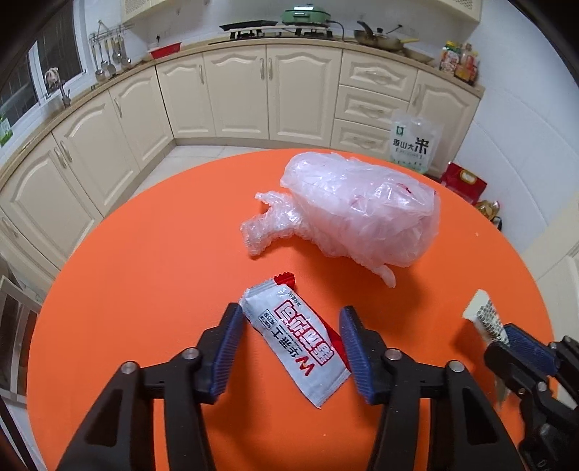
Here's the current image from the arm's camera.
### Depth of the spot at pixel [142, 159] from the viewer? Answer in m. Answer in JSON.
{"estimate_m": 1.09}

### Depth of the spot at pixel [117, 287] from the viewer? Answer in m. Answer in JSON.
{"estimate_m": 0.15}

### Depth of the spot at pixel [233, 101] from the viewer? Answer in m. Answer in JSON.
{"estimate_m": 1.28}

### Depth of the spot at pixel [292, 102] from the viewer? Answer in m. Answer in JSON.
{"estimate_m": 1.21}

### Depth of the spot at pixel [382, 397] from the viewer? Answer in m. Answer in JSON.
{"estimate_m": 0.06}

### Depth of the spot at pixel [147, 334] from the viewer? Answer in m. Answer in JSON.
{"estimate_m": 0.13}

